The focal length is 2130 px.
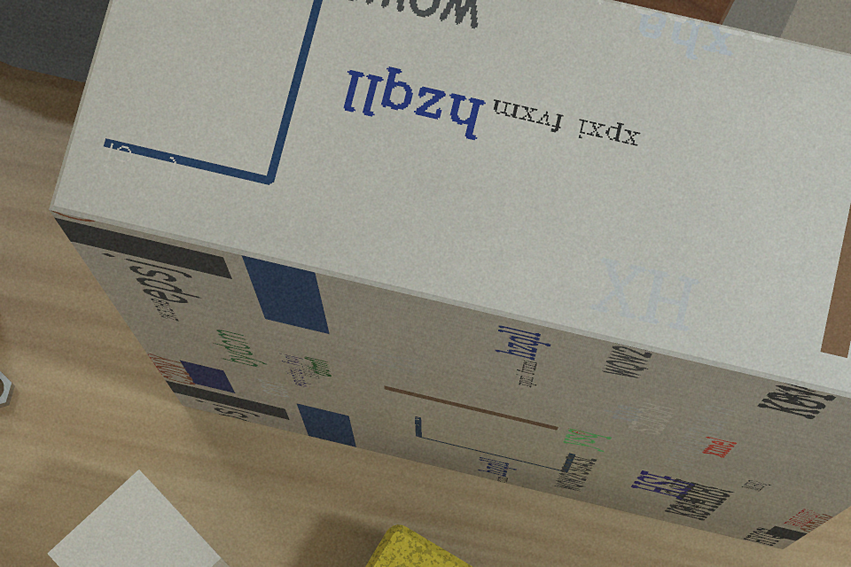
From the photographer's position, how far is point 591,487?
0.544 metres

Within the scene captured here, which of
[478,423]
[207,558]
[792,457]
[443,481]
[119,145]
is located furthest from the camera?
[443,481]

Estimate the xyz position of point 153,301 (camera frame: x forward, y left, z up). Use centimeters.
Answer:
(43.9, 5.6, -0.4)

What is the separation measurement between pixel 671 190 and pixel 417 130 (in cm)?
4.6

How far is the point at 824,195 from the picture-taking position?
37.7cm

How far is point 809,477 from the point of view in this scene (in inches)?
17.91

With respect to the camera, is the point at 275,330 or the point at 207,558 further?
the point at 207,558

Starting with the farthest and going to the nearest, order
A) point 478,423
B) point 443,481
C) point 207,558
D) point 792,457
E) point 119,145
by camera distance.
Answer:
point 443,481 > point 207,558 > point 478,423 > point 792,457 > point 119,145

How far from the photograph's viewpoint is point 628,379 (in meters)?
0.400

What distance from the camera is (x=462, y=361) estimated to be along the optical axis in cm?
42.2

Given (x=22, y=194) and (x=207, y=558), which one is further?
(x=22, y=194)

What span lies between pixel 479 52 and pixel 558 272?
1.68 inches

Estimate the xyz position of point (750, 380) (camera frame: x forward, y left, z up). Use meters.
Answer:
(0.375, -0.057, -0.017)

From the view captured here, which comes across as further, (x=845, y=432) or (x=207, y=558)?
(x=207, y=558)

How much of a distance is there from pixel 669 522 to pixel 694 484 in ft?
0.241

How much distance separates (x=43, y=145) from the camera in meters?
0.596

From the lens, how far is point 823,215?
37.6 cm

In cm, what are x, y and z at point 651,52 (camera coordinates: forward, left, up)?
(38.3, -4.1, 4.1)

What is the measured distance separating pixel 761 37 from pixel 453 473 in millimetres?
221

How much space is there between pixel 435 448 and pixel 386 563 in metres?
0.032

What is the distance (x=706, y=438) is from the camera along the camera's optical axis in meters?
0.439

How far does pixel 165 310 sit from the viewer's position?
44.6 cm
